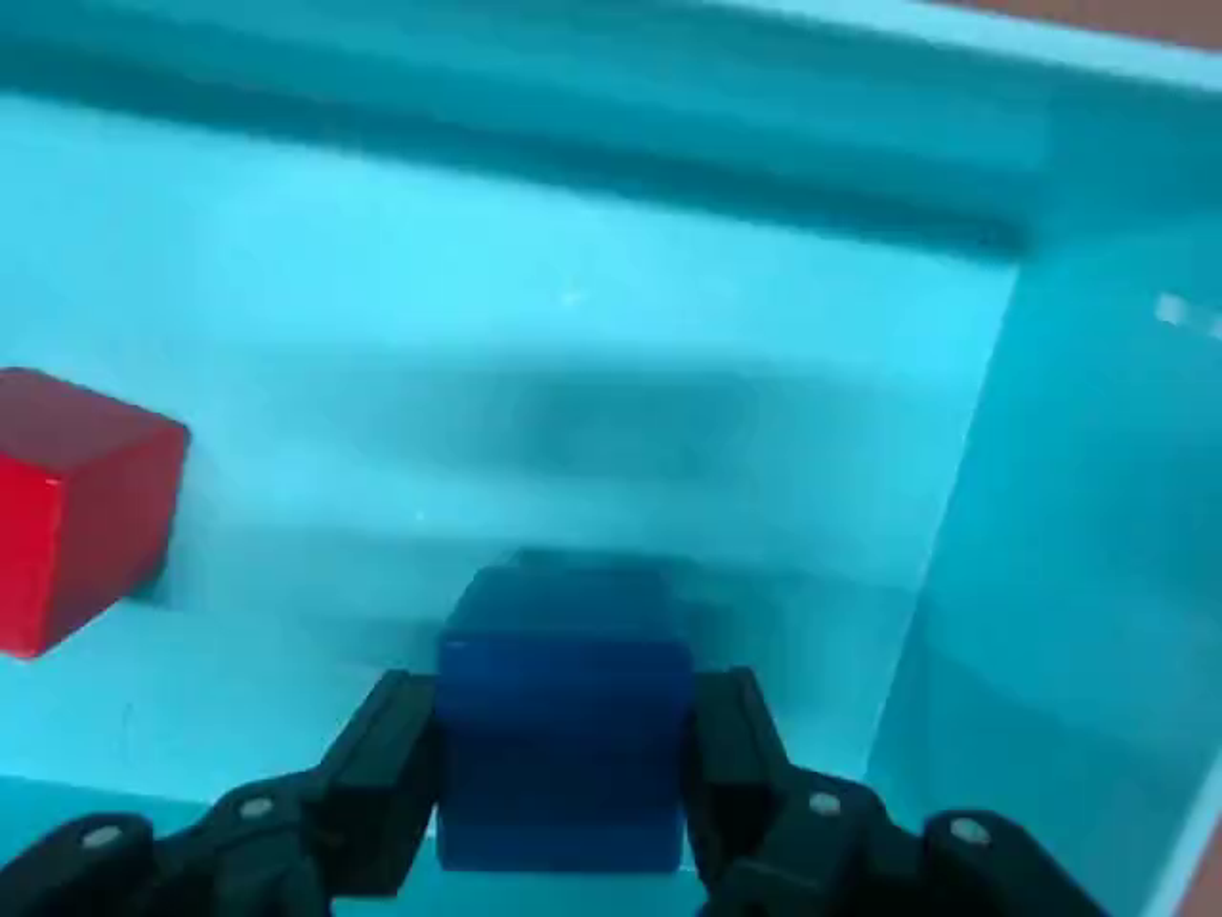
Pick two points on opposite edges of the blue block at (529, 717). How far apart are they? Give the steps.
Actual size ≈ 4.3 cm
Edges: (435, 716), (685, 720)
Size in the image = √((685 - 435)² + (720 - 716)²) = 250 px
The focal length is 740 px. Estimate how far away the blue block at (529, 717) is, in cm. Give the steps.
Depth = focal length × actual size / size in the image = 740 × 4.3 / 250 = 12.7 cm
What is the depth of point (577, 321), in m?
0.197
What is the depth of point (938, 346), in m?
0.200
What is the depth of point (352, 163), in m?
0.186
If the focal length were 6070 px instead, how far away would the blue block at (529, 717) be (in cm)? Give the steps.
Depth = focal length × actual size / size in the image = 6070 × 4.3 / 250 = 104.4 cm
